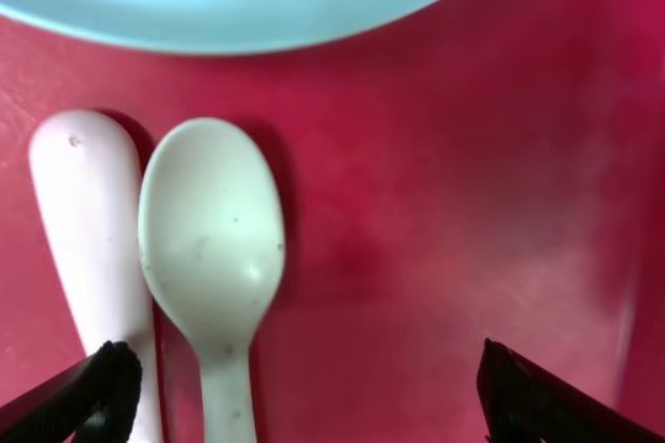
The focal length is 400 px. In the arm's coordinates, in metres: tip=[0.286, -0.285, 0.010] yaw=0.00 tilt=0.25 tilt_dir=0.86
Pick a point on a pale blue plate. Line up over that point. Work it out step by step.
Pale blue plate: pixel (187, 26)
Spot straight below the gripper: (296, 326)
Gap right in the image ≈ -0.022 m
Gap up in the image ≈ 0.073 m
Image right, in the arm's axes = (cos(yaw), sin(yaw)) = (cos(0.00), sin(0.00)) = (1.000, 0.000)
Image up, in the arm's axes = (-sin(yaw), cos(yaw)) = (0.000, 1.000)
Move = gap right × image right + gap up × image up = -0.022 × (1.000, 0.000) + 0.073 × (0.000, 1.000) = (-0.022, 0.073) m
Goal = tip + move = (0.286, -0.285) + (-0.022, 0.073) = (0.264, -0.212) m
Distance to move = √((-0.022)² + 0.073²) = 0.076 m
Already lined up (within 0.02 m)? 0.076 ≥ 0.02, so no
